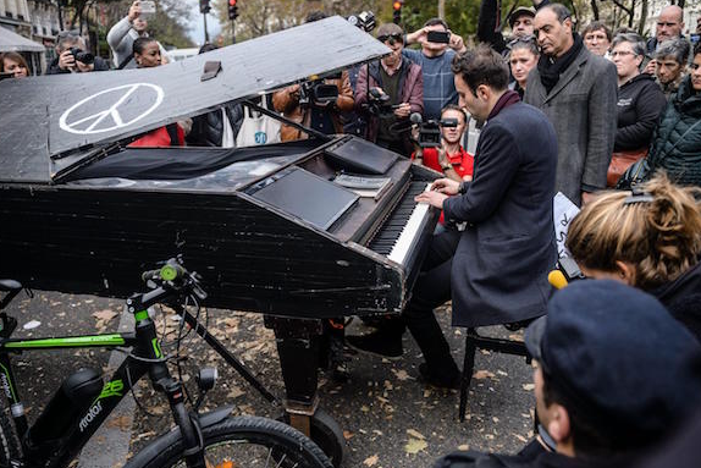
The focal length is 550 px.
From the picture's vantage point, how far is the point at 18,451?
244 cm

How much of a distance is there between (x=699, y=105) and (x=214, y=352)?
3.86 meters

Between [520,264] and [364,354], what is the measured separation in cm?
153

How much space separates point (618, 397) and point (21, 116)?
3394 millimetres

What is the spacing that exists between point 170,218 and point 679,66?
4.90 m

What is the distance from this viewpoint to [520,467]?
3.99 feet

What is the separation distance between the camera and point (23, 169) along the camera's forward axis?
2713mm

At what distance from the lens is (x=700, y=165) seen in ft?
12.3

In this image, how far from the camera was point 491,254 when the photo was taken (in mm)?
2993

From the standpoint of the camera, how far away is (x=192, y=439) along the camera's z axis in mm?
1906

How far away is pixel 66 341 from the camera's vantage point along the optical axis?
7.44 feet

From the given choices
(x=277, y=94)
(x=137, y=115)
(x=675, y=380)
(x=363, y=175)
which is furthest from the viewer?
(x=277, y=94)

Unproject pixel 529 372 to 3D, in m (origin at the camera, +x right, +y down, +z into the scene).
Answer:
(1.25, 0.97, 3.87)

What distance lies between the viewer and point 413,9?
31.6 metres

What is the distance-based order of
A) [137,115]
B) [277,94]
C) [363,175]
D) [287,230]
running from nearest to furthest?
[287,230]
[137,115]
[363,175]
[277,94]

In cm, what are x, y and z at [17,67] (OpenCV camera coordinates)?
(-356, -178, 581)

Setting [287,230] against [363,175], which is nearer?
[287,230]

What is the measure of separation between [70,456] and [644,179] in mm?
4232

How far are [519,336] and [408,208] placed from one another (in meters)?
1.49

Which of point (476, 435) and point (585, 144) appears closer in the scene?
point (476, 435)

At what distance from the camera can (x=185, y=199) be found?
2.41 m

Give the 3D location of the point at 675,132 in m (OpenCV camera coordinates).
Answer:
(2.28, -0.71, 3.86)

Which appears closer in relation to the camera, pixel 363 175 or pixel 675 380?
pixel 675 380
